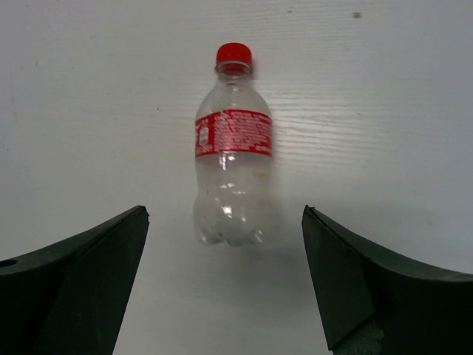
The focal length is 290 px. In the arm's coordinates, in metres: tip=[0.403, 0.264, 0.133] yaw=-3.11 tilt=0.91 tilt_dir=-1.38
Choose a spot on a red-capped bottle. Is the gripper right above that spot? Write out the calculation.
Red-capped bottle: at (233, 208)
Going straight down, the gripper lands at: (245, 205)
Error right in the image ≈ -0.008 m
Error up in the image ≈ -0.002 m
Image right, in the arm's axes = (cos(yaw), sin(yaw)) = (cos(-3.11), sin(-3.11)) = (-1.000, -0.032)
Image up, in the arm's axes = (-sin(yaw), cos(yaw)) = (0.032, -1.000)
Move = error right × image right + error up × image up = -0.008 × (-1.000, -0.032) + (-0.002) × (0.032, -1.000) = (0.008, 0.002) m
Goal = tip + move = (0.403, 0.264) + (0.008, 0.002) = (0.411, 0.266) m
Length of the move = √(0.008² + 0.002²) = 0.008 m
Lined up (within 0.02 m)? 0.008 < 0.02, so yes
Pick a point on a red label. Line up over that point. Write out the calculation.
Red label: at (225, 131)
Going straight down, the gripper lands at: (245, 205)
Error right in the image ≈ -0.013 m
Error up in the image ≈ 0.052 m
Image right, in the arm's axes = (cos(yaw), sin(yaw)) = (cos(-3.11), sin(-3.11)) = (-1.000, -0.032)
Image up, in the arm's axes = (-sin(yaw), cos(yaw)) = (0.032, -1.000)
Move = error right × image right + error up × image up = -0.013 × (-1.000, -0.032) + 0.052 × (0.032, -1.000) = (0.015, -0.052) m
Goal = tip + move = (0.403, 0.264) + (0.015, -0.052) = (0.418, 0.212) m
Length of the move = √(0.015² + (-0.052)²) = 0.054 m
Lined up to begin with (within 0.02 m)? 0.054 ≥ 0.02, so no
